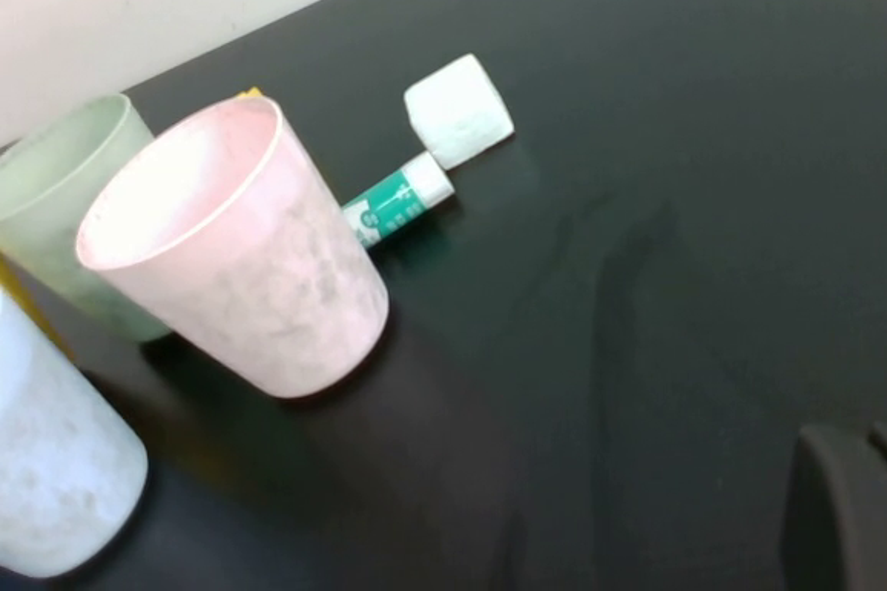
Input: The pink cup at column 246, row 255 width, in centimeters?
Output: That'd be about 6.0 cm.
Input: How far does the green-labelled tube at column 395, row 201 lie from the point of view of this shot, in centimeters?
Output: About 32.5 cm.
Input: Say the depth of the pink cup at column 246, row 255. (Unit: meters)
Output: It's about 0.248 m away.
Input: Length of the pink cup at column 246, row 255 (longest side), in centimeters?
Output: Probably 9.5 cm.
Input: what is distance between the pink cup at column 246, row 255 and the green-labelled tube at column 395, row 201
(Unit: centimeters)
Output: approx 8.6 cm
